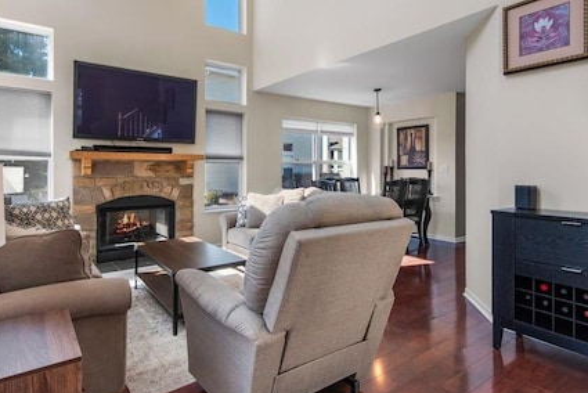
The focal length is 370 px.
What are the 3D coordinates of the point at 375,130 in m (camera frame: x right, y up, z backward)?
(1.61, 1.33, -7.38)

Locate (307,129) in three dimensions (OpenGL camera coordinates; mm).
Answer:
(241, 1262, -6800)

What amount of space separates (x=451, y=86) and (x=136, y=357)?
5259mm

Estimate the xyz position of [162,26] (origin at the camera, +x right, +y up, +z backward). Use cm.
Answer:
(-183, 235, -491)

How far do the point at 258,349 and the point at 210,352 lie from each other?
0.42m

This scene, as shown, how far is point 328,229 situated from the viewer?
1572 mm

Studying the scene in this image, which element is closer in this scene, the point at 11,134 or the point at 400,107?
the point at 11,134

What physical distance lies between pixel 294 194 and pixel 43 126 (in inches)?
121

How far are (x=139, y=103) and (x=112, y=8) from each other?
4.02 feet

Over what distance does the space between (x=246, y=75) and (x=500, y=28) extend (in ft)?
12.6

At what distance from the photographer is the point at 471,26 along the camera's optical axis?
3190 millimetres

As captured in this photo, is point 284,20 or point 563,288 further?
point 284,20

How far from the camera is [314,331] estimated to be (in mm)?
1703

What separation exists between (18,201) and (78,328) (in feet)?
10.7

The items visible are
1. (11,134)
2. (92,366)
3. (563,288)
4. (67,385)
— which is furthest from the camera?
(11,134)

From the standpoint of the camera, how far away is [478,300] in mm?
3336

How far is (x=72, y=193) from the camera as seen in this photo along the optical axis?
4317 mm

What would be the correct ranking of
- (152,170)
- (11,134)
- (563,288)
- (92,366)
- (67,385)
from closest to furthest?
(67,385), (92,366), (563,288), (11,134), (152,170)

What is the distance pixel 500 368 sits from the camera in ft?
7.83

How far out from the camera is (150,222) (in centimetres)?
511

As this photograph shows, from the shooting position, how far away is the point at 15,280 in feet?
5.47

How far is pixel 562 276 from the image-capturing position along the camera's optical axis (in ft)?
7.64

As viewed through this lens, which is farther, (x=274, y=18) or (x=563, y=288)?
(x=274, y=18)
